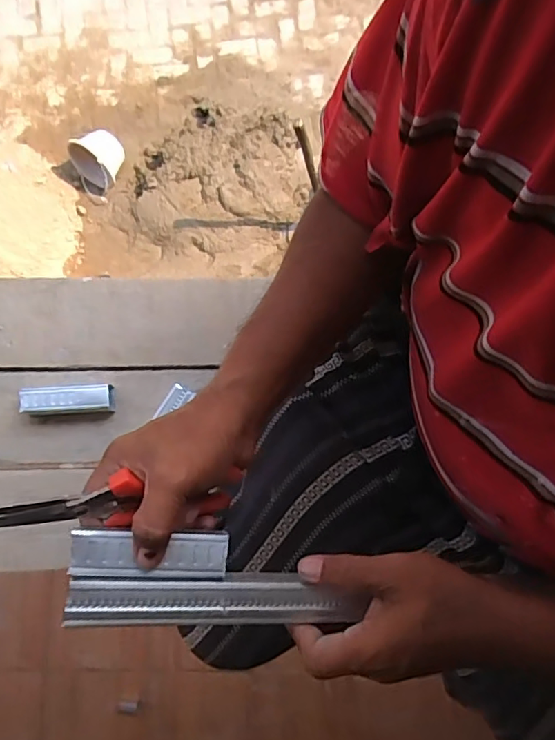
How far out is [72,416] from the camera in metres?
0.64

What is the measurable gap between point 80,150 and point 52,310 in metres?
1.99

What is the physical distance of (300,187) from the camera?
2.44 m

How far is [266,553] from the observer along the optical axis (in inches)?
20.28

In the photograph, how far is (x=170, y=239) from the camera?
7.852 feet

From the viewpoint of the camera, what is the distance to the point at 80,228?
2.42 metres

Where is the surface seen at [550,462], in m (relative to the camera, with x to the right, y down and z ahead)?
(0.180, 0.061, 0.350)

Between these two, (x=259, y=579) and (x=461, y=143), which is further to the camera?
(x=259, y=579)

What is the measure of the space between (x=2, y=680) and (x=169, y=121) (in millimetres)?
2468

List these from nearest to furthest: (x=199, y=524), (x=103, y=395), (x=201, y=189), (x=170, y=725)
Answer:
(x=199, y=524) < (x=103, y=395) < (x=170, y=725) < (x=201, y=189)

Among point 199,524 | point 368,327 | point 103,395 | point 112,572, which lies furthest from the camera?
point 103,395

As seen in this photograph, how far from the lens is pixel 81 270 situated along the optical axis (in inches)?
90.98

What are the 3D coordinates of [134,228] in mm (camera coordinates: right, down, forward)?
(-655, -648, 2421)

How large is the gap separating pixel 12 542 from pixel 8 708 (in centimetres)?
185.1

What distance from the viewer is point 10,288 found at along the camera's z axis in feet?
2.12

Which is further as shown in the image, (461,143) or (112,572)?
(112,572)

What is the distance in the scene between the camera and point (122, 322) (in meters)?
0.65

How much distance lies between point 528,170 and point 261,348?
211 mm

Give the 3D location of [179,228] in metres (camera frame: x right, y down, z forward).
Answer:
(-0.442, -0.637, 2.377)

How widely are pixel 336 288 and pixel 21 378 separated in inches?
16.63

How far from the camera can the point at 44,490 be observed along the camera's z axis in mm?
633

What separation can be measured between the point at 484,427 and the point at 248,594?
0.20 meters

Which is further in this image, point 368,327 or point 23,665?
point 23,665
